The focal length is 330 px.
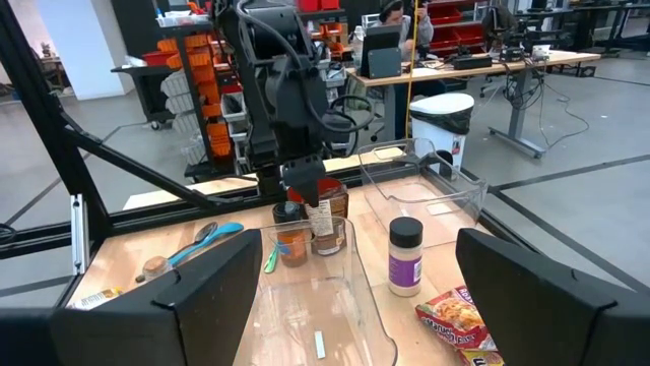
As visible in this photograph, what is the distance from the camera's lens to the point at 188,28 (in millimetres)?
2299

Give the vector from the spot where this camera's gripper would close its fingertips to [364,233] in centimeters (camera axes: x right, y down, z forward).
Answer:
(6.0, 7.3, 51.1)

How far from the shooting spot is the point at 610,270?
1.55 metres

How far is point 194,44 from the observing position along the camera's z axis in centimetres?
239.7

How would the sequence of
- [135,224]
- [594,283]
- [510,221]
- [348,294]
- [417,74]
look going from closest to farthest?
[594,283] → [348,294] → [135,224] → [510,221] → [417,74]

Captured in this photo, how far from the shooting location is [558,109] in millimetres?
3645

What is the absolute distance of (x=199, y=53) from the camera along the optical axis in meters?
2.42

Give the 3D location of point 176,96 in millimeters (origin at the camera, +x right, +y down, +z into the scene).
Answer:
(-1201, -708, 2600)

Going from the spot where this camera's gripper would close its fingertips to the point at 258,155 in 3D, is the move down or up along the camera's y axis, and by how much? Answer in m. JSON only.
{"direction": "up", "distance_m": 0.081}

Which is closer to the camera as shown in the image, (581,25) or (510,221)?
(510,221)

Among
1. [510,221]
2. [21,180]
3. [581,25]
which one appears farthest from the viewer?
[581,25]

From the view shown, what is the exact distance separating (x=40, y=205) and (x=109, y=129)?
1751 mm

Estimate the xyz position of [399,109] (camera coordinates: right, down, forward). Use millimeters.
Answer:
(589, -609, 2642)

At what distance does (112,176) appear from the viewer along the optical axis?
3010 millimetres

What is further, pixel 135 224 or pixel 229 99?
pixel 229 99

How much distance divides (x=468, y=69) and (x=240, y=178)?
2.07m

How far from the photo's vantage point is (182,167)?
3.03 m

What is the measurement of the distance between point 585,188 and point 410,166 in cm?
208.8

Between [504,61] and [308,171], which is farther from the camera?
[504,61]

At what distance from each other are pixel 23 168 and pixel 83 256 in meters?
3.85

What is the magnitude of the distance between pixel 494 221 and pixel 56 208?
10.174ft

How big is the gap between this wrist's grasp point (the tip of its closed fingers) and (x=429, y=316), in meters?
0.36

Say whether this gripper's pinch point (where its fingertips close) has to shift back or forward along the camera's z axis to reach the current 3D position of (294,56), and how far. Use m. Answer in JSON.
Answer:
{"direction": "forward", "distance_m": 0.254}

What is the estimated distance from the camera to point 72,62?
14.793 feet

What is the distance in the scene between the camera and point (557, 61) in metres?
2.33

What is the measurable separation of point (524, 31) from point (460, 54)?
1.829 ft

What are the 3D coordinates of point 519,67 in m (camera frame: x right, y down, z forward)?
(1.361, -0.827, 2.290)
